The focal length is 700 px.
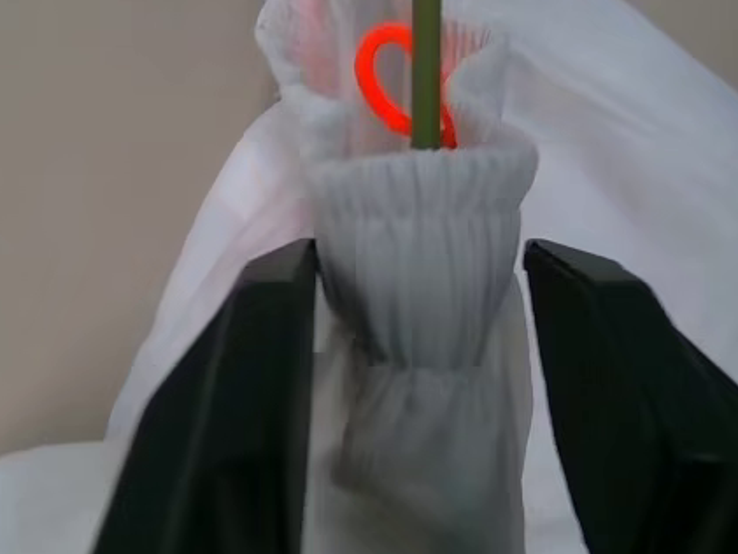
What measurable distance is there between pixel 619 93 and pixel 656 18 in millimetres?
36

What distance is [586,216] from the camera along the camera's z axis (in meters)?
0.224

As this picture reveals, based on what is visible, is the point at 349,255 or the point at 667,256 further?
the point at 667,256

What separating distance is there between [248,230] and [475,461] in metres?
0.145

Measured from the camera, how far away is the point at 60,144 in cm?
24.6

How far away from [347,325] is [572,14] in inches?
7.83

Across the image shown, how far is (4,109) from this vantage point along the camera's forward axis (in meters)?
0.255

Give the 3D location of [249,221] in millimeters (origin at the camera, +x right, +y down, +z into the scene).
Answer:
(-38, -18, 220)

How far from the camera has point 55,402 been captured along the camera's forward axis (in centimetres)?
22.3

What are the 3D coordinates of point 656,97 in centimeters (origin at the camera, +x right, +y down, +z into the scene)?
(9.8, -6.2, 23.5)

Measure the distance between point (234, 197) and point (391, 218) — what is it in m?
0.148

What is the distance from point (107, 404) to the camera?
22.2 cm

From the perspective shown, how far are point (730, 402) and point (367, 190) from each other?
0.045 m

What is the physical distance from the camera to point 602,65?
9.44 inches

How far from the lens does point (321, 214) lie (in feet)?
0.286

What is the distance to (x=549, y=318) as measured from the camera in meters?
0.085

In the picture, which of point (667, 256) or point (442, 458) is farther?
point (667, 256)

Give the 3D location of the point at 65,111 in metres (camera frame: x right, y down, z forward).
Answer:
(-0.113, -0.062, 0.251)

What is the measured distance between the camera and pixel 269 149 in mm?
224

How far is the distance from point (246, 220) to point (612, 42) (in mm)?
143

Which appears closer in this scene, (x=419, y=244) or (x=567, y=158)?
(x=419, y=244)
